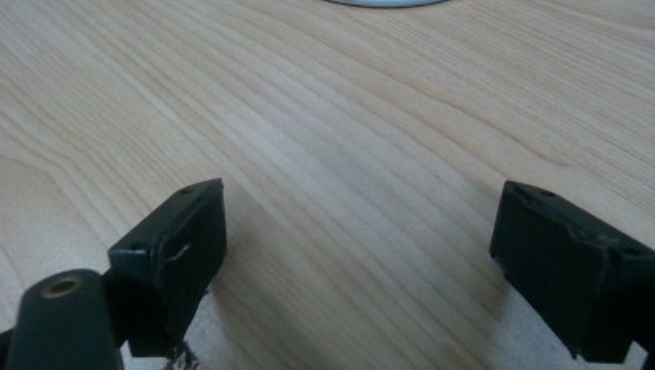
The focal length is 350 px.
Now find how far the spot at (38, 243) is from the spot at (24, 143). Measure in centimeters.
Answer: As the crow flies, the spot at (24, 143) to the spot at (38, 243) is 4.1 cm.
Would you say the spot at (451, 150) or the spot at (627, 62) is farther from the camera?
Answer: Comparing the spot at (451, 150) with the spot at (627, 62), the object at greater depth is the spot at (627, 62).
The spot at (451, 150) to the spot at (619, 189), how far, in centimeters?
Answer: Straight-line distance, the spot at (451, 150) to the spot at (619, 189): 5.7 cm.
Please report the distance between the lens and the spot at (386, 26). Measure in centimeters.
Answer: The distance from the camera to the spot at (386, 26) is 15.6 cm.
the depth at the spot at (619, 189), in centimeters?
Answer: The spot at (619, 189) lies at roughly 11.8 cm from the camera.
i need the depth for the spot at (86, 199)
Measure in centimeters.
Answer: The distance between the camera and the spot at (86, 199) comes out to 11.3 cm.
